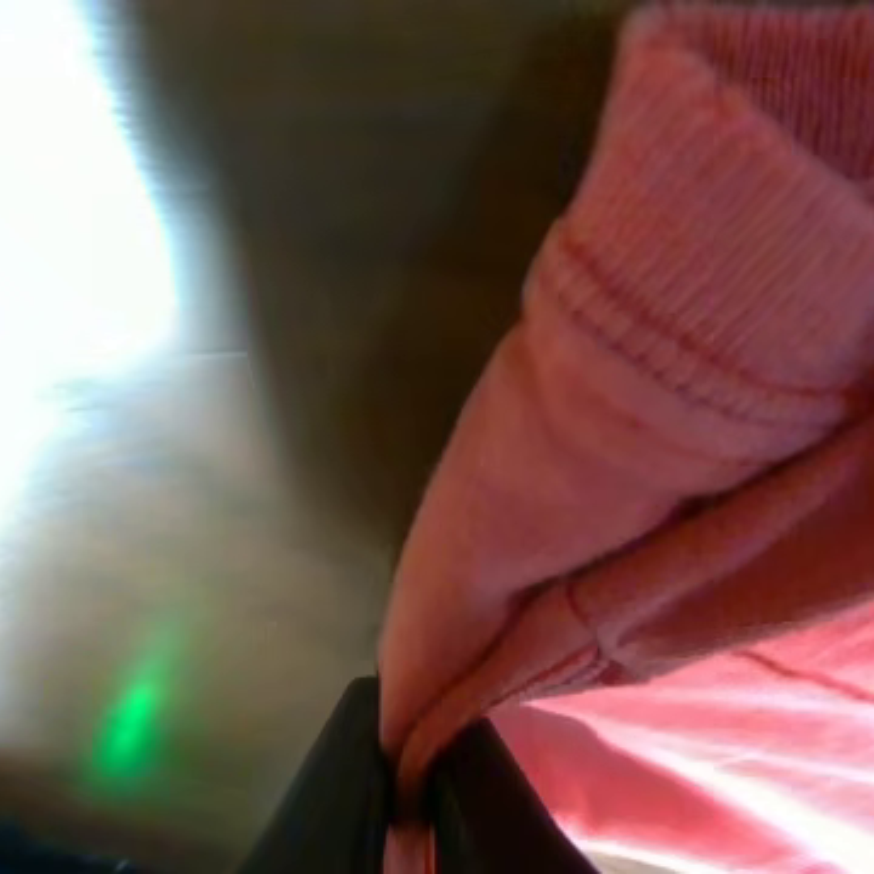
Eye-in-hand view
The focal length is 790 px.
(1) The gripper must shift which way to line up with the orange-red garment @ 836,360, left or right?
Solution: Right!
